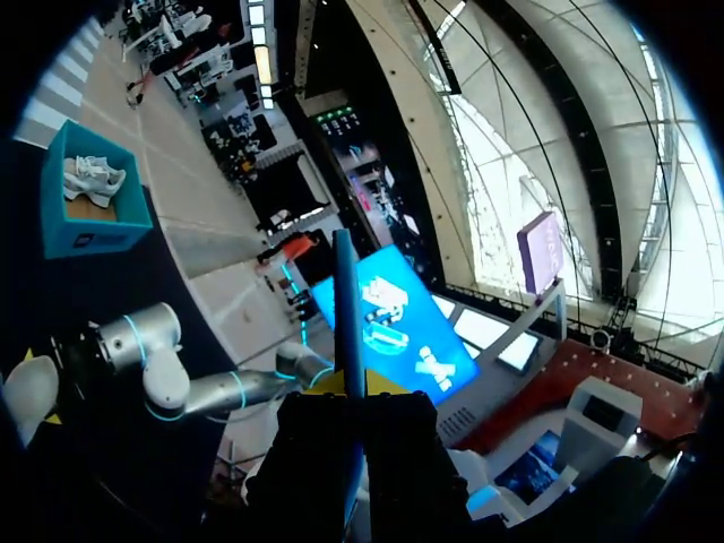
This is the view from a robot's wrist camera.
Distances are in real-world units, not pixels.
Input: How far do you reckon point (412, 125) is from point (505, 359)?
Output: About 5.62 m.
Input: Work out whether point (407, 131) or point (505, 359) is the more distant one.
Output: Point (407, 131).
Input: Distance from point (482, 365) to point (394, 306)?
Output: About 1.08 m.
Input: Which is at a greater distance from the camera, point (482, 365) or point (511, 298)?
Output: Point (511, 298).
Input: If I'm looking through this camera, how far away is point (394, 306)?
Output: About 1.48 m.
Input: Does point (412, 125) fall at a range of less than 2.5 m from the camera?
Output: No.
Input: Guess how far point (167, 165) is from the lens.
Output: About 2.35 m.
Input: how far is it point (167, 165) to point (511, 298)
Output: About 6.93 m.
